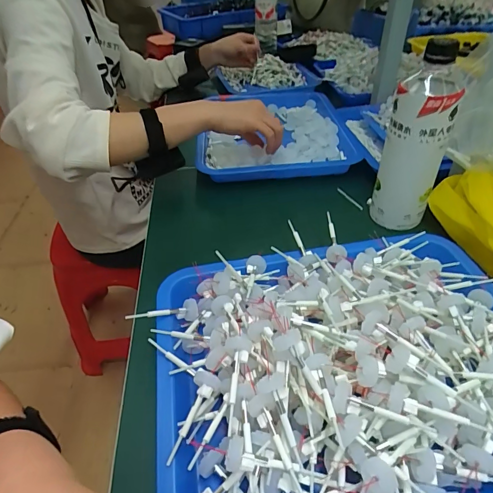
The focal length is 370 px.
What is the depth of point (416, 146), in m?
0.41
